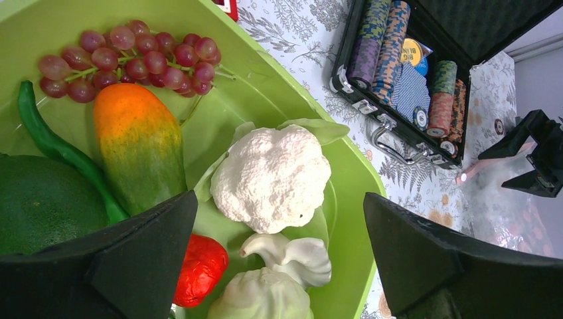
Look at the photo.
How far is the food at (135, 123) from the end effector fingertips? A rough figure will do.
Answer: 13cm
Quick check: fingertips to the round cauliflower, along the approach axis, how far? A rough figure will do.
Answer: 6cm
